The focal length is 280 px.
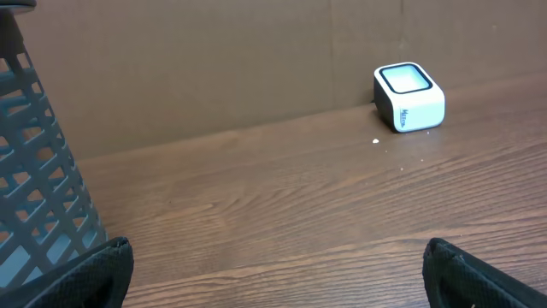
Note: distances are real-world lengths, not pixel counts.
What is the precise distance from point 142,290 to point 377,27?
0.589 m

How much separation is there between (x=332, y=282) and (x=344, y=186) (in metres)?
0.152

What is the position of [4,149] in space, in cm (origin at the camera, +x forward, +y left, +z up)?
(20.2, 19.8, 0.4)

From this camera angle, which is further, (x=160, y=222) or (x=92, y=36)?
(x=92, y=36)

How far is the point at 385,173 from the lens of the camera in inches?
15.70

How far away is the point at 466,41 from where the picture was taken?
1.893 feet

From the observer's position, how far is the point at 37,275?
0.683 ft

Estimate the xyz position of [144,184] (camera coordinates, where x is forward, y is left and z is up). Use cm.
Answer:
(49.2, 23.3, -5.2)

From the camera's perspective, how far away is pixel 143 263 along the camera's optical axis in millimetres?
332

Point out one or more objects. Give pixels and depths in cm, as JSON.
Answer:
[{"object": "large grey plastic basket", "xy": [38, 197], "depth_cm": 22.9}]

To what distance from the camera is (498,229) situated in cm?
28.5

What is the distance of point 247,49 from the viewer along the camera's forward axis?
0.557 m

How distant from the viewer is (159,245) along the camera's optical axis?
0.352 meters

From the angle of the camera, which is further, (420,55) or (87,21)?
(420,55)

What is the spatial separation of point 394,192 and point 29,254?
1.228 feet

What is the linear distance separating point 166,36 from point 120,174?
0.284 metres

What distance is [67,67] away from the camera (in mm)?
552

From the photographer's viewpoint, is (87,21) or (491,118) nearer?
(491,118)
